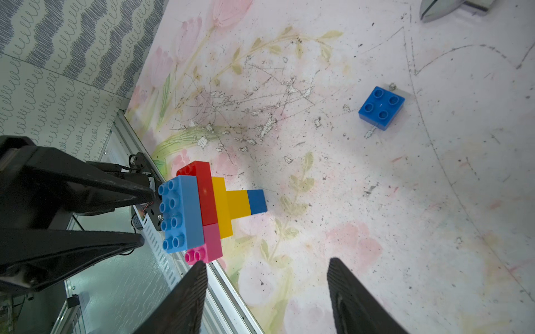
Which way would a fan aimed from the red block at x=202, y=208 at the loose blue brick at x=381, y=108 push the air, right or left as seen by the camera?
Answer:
right
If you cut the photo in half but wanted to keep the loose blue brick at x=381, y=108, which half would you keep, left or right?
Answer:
right
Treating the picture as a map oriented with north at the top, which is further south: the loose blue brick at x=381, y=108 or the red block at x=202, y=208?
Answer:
the red block
